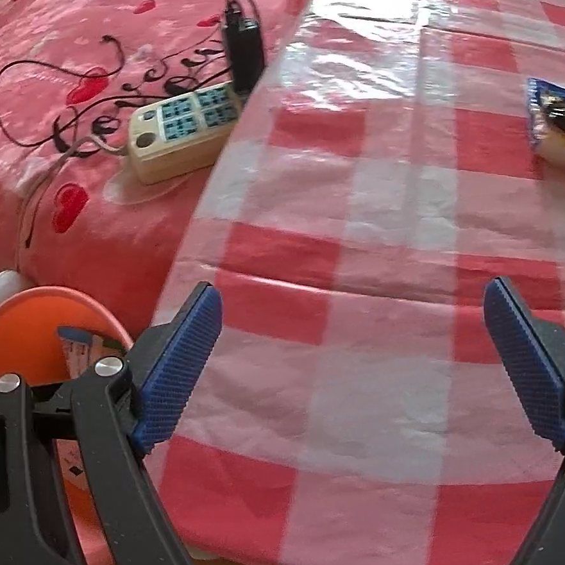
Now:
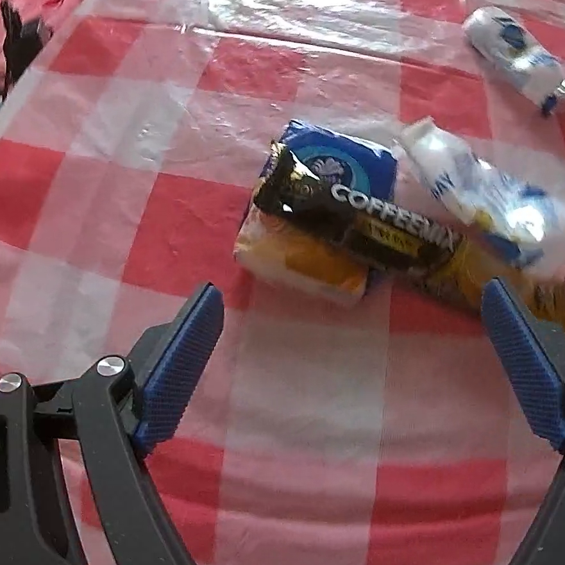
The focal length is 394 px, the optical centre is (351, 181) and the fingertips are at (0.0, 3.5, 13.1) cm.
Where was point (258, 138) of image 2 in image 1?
[510, 91]
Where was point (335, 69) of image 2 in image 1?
[532, 56]
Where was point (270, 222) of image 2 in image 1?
[550, 125]
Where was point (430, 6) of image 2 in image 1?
out of view
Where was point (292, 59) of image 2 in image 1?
[504, 48]
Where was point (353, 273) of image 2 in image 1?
out of view
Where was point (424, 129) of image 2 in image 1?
out of view
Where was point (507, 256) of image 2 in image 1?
out of view
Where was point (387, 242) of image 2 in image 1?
out of view
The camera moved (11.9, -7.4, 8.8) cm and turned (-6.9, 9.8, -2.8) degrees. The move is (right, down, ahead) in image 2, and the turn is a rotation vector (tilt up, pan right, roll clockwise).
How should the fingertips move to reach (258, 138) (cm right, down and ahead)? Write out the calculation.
Same point in image 1: (510, 91)
Lens distortion: too large to triangulate
Estimated depth ≈ 18.9 cm
Right of the camera = (x - centre x) · depth / focal length = (258 - 351) · 18.9 / 394 = -4.5 cm
Down from the camera = (y - centre y) · depth / focal length = (138 - 181) · 18.9 / 394 = -2.1 cm
From the fingertips = (right, down, depth) - fingertips = (-4.5, -2.1, 18.9) - (0.0, 3.5, 13.1) = (-4.5, -5.6, 5.8) cm
Would closing now pinch that exact spot? no
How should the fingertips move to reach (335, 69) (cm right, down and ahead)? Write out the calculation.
Same point in image 1: (532, 56)
Lens distortion: too large to triangulate
Estimated depth ≈ 22.5 cm
Right of the camera ≈ -1.0 cm
Down from the camera ≈ -6.6 cm
From the fingertips = (right, down, depth) - fingertips = (-1.0, -6.6, 22.5) - (0.0, 3.5, 13.1) = (-1.0, -10.1, 9.4) cm
Would closing now pinch that exact spot? no
